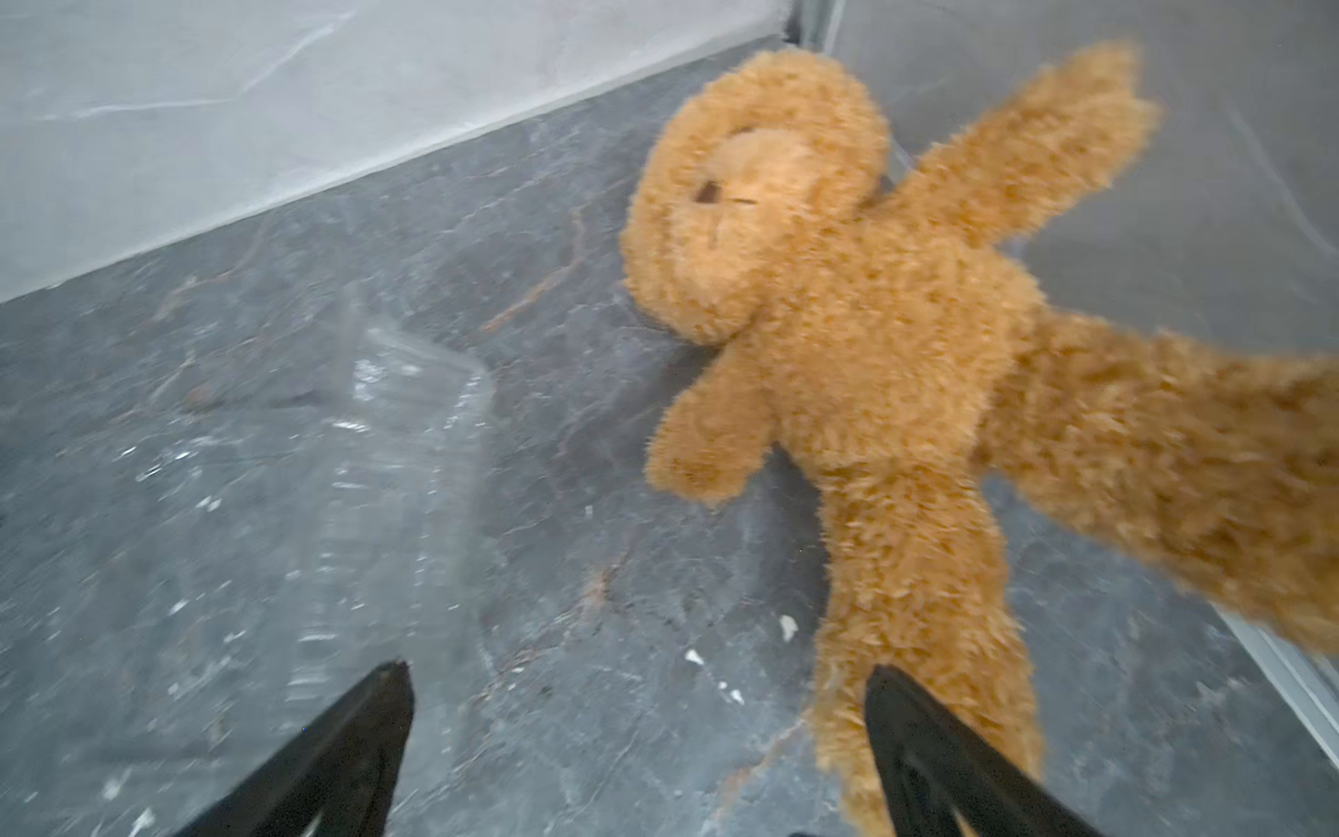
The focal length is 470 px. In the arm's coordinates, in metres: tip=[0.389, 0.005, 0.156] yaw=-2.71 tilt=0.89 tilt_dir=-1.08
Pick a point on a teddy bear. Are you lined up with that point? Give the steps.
Teddy bear: pixel (870, 326)
Where the gripper would land if lowered vertically: (671, 664)
Gap right in the image ≈ 0.085 m
Gap up in the image ≈ 0.117 m
Image right, in the arm's axes = (cos(yaw), sin(yaw)) = (cos(-2.71), sin(-2.71)) = (-0.908, -0.418)
Image up, in the arm's axes = (-sin(yaw), cos(yaw)) = (0.418, -0.908)
Move = gap right × image right + gap up × image up = 0.085 × (-0.908, -0.418) + 0.117 × (0.418, -0.908) = (-0.028, -0.142) m
Goal = tip + move = (0.389, 0.005) + (-0.028, -0.142) = (0.361, -0.137) m
Length of the move = √((-0.028)² + (-0.142)²) = 0.145 m
Lined up (within 0.02 m)? 0.145 ≥ 0.02, so no
